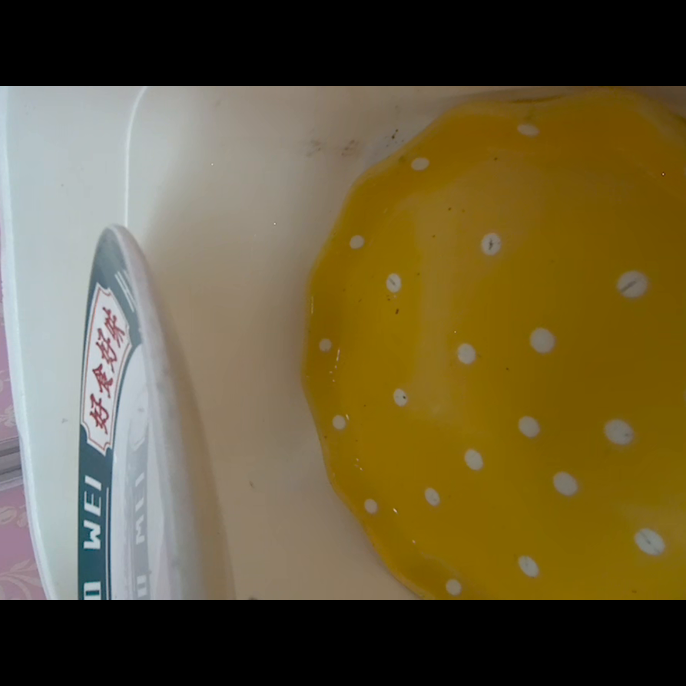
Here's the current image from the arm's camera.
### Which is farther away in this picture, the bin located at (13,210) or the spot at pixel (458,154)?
the spot at pixel (458,154)

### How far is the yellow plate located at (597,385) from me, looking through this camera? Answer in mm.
199 millimetres

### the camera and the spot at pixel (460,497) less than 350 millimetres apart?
yep

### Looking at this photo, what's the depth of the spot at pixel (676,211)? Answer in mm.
174 millimetres

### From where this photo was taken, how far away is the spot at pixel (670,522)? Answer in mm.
192 millimetres

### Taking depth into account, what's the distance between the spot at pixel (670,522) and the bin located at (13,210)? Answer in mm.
246 millimetres

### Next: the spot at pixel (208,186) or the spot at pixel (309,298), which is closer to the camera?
the spot at pixel (208,186)

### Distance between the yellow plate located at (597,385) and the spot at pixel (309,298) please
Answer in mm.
129 millimetres

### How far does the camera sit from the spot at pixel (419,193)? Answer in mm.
225 millimetres

